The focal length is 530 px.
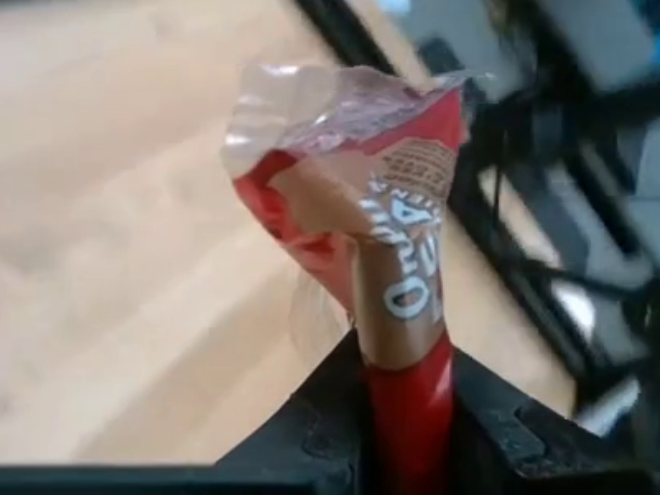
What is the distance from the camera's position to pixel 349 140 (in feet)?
0.258

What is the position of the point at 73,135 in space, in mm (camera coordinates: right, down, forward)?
(-192, -84, 406)

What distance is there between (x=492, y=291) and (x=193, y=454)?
43.0cm

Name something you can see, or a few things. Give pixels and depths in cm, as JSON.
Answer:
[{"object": "snack wrapper", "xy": [402, 390], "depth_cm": 7.2}]

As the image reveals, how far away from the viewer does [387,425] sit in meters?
0.073

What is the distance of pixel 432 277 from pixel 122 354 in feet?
1.135

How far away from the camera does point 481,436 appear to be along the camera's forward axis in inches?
2.52

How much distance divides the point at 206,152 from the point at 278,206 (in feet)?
1.368

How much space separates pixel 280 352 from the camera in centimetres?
45.0

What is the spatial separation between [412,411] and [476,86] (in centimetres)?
65.2

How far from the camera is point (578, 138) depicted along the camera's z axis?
0.579 metres

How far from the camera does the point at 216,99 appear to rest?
1.648ft

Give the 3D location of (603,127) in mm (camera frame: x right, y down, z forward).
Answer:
(288, -127, 554)

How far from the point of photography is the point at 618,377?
0.691m

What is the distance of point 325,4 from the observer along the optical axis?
635mm

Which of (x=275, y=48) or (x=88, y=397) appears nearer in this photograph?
(x=88, y=397)

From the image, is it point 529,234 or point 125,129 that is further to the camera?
point 529,234

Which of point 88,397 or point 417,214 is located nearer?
point 417,214
